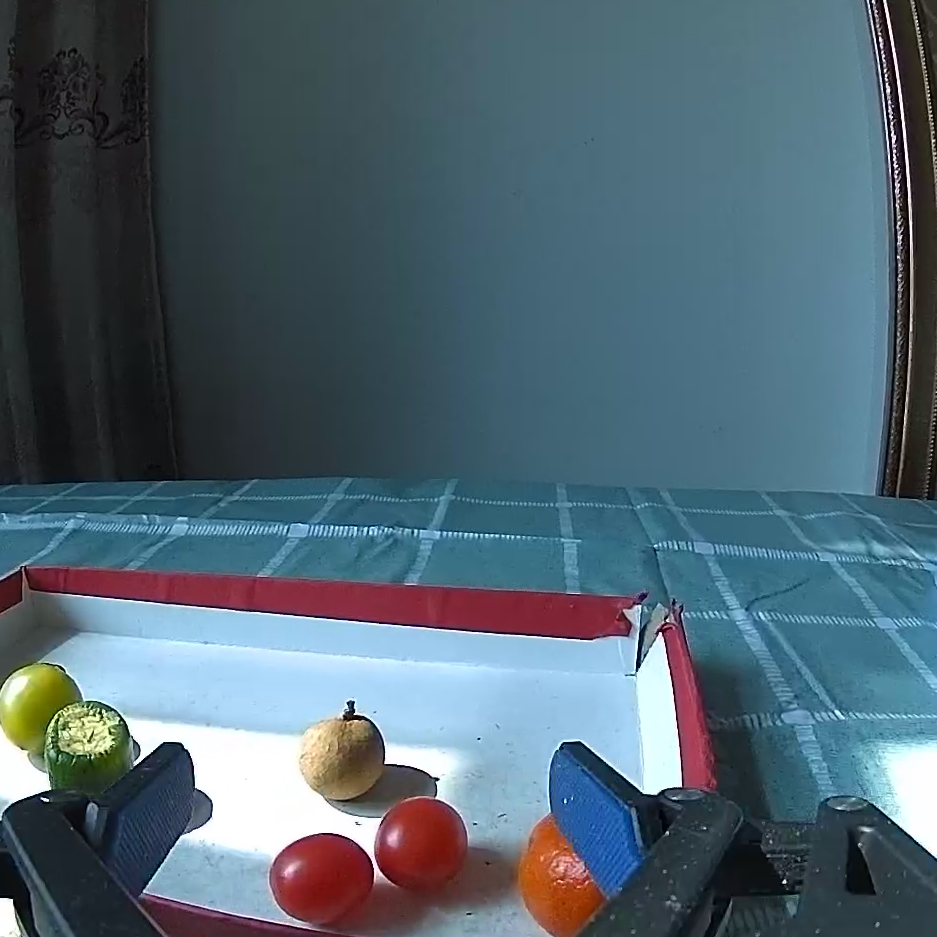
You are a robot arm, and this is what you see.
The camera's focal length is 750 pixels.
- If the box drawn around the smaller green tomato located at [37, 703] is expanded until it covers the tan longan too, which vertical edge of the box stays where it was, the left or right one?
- Left.
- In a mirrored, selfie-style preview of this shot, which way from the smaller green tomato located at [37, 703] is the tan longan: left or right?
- Left.
